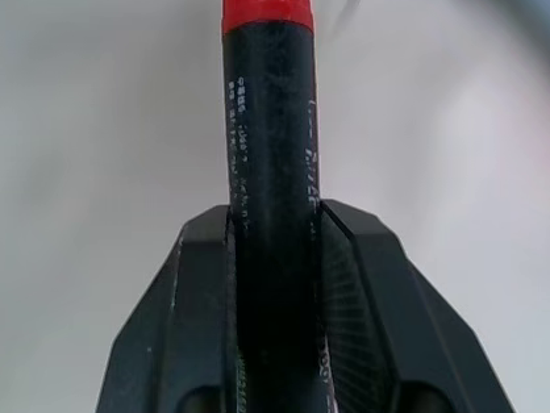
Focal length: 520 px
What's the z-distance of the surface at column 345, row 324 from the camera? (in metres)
0.076m, roughly.
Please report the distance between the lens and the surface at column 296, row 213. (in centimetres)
That's 8.9cm.
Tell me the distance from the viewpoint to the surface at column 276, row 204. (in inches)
Somewhere near 3.5in.
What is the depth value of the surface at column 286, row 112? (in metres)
That's 0.090m.
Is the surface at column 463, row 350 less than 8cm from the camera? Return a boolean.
true
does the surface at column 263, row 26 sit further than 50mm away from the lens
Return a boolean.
true
